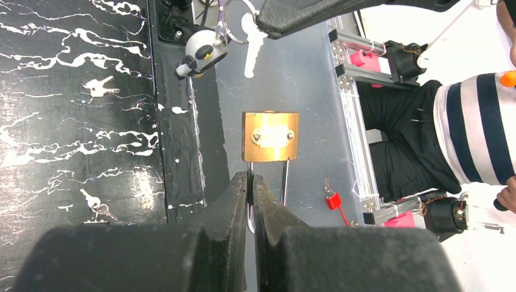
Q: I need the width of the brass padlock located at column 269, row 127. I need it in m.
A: About 0.029 m
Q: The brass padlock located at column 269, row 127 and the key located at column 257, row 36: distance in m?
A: About 0.045 m
